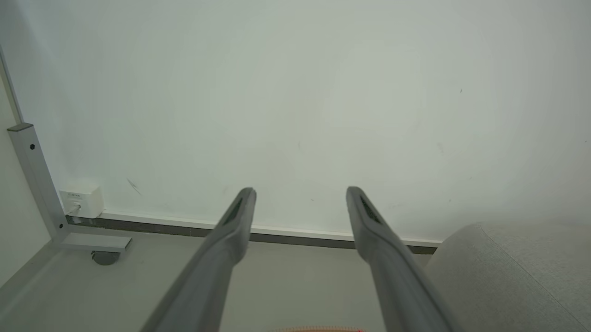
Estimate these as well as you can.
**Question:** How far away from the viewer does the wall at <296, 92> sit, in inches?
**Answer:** About 22.8 inches

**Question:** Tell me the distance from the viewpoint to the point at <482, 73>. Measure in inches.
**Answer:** About 22.9 inches

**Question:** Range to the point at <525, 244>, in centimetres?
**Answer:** About 46.1 centimetres

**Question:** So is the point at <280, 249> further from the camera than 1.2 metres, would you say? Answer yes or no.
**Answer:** No

